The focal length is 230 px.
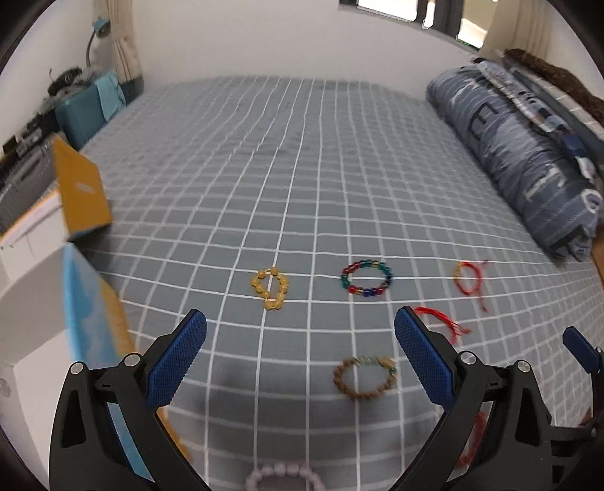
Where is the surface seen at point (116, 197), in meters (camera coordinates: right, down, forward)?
(-0.394, -0.110, 0.375)

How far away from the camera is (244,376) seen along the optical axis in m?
0.203

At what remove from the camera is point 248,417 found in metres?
0.177

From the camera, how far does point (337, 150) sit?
0.527 metres

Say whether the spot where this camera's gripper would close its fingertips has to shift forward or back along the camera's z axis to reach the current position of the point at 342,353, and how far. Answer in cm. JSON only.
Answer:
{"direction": "forward", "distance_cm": 9.5}

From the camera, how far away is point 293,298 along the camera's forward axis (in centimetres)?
26.7

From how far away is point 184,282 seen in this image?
0.873 feet

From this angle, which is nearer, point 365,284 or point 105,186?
point 365,284

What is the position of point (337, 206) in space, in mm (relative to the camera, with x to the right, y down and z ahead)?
(62, -72, 387)

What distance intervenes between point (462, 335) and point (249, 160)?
500mm

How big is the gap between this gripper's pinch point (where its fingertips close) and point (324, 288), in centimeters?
15.2

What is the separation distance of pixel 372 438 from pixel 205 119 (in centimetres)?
84.1

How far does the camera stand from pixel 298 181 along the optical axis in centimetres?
42.7

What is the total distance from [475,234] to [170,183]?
62.2 centimetres

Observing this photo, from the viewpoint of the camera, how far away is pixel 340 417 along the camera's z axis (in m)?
0.182

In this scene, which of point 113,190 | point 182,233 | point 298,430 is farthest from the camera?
point 113,190

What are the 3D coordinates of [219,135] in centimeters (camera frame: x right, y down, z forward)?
(-21.8, -30.5, 55.0)

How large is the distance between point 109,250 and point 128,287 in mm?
99

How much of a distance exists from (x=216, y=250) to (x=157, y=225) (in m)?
0.125

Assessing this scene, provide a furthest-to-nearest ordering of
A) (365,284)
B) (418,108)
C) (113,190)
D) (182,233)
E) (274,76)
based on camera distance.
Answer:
(274,76), (418,108), (113,190), (182,233), (365,284)

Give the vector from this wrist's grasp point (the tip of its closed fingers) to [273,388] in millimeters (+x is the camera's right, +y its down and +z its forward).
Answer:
(-26, 102, 68)

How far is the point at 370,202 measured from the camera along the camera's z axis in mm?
403

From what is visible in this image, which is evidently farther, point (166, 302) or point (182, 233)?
point (182, 233)

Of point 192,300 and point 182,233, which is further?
point 182,233

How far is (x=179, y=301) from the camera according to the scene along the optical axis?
24.9 cm

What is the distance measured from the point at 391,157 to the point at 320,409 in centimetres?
56.6

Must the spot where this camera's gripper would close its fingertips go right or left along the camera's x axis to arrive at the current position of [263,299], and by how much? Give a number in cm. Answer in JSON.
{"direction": "left", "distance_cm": 4.3}
